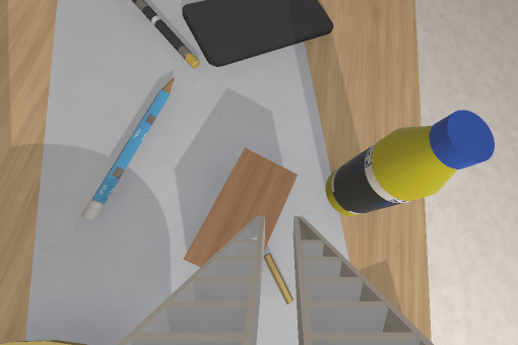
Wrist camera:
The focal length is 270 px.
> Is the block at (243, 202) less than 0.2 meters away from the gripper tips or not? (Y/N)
Y
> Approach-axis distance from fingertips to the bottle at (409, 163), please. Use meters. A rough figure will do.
0.06 meters
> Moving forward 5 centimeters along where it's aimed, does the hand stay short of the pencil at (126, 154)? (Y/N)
Y
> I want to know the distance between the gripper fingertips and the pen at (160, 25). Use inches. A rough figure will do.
10 inches
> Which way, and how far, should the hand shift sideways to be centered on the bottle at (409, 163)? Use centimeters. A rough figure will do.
8 centimeters to the right
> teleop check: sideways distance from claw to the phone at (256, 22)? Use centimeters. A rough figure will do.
3 centimeters to the left
